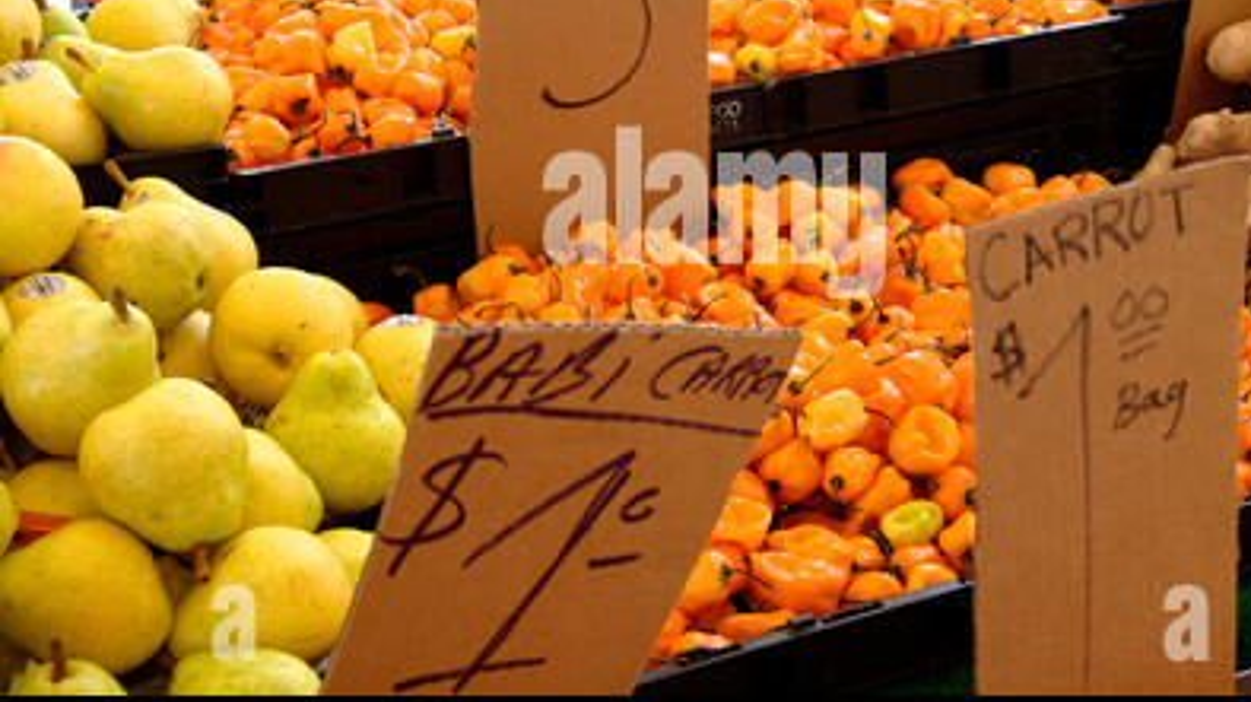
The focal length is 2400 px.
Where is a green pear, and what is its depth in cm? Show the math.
Position in the image: (268, 595)
Endpoints: (176, 617), (344, 576)
Size in the image = √((344 − 176)² + (617 − 576)²) = 173 px
Actual size ≈ 8.3 cm
Distance = focal length × actual size / size in the image = 2400 × 8.3 / 173 = 115.1 cm
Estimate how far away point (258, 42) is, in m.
1.677
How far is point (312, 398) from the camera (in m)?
1.224
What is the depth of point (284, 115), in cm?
161.6
